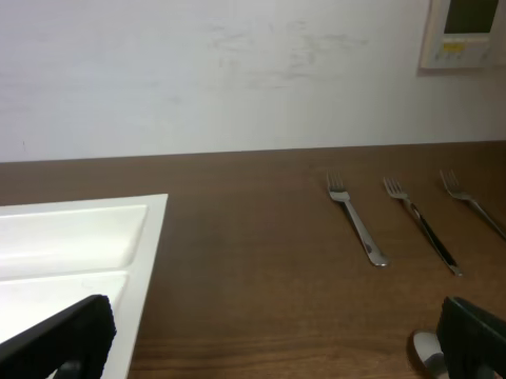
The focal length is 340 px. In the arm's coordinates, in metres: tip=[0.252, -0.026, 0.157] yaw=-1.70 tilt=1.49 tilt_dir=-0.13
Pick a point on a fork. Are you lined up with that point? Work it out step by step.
Fork: pixel (339, 195)
Where the gripper would land if it went straight down: below the picture
Gap right in the picture ≈ 0.091 m
Gap up in the picture ≈ 0.350 m
Picture right, in the arm's axes = (cos(yaw), sin(yaw)) = (cos(-1.70), sin(-1.70)) = (-0.129, -0.992)
Picture up, in the arm's axes = (-sin(yaw), cos(yaw)) = (0.992, -0.129)
Move = gap right × picture right + gap up × picture up = 0.091 × (-0.129, -0.992) + 0.350 × (0.992, -0.129) = (0.335, -0.135) m
New position = tip + move = (0.252, -0.026) + (0.335, -0.135) = (0.587, -0.161) m
Distance to move = √(0.335² + (-0.135)²) = 0.361 m
Lined up (within 0.02 m)? 0.361 ≥ 0.02, so no
